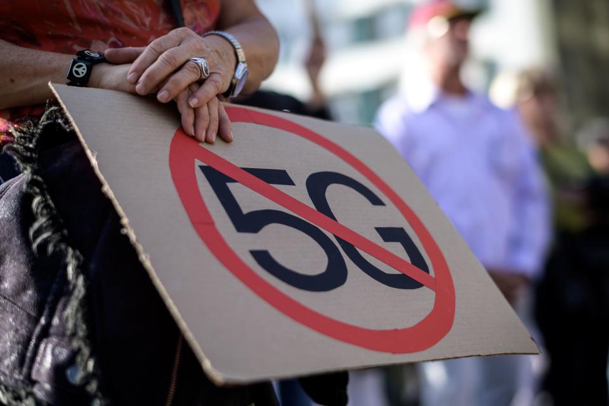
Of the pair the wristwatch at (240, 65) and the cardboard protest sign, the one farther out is the wristwatch.
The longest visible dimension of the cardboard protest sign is 2.0 ft.
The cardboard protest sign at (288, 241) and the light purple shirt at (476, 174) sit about 5.2 ft from each other.
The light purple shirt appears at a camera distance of 8.9 ft.
